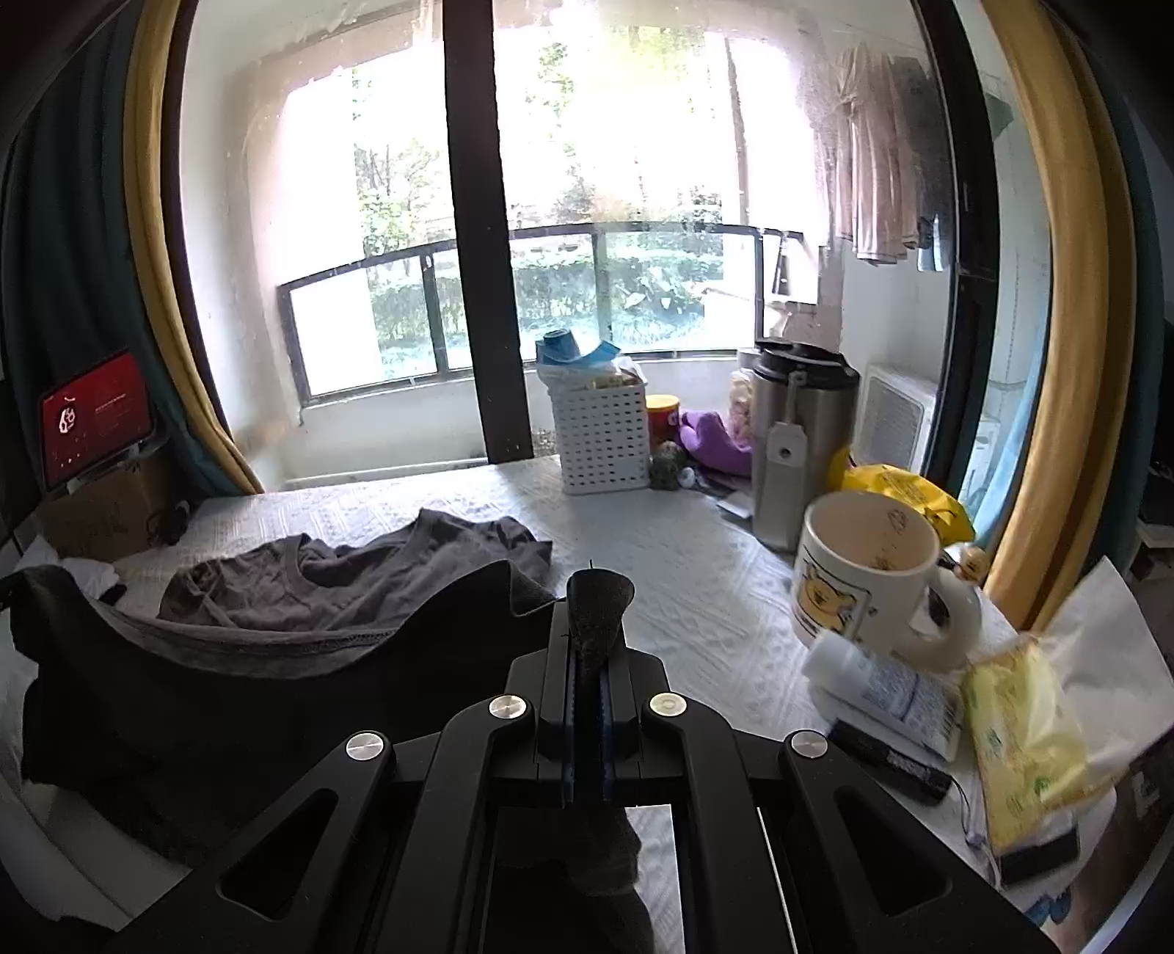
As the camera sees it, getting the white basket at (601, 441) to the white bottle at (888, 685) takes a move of 6.2 inches to the right, 6.6 inches down and 9.9 inches back.
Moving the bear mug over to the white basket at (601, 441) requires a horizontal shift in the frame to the left.
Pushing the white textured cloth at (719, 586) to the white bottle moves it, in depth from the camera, closer
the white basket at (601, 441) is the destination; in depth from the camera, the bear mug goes farther
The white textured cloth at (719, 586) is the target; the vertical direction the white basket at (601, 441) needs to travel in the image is down.
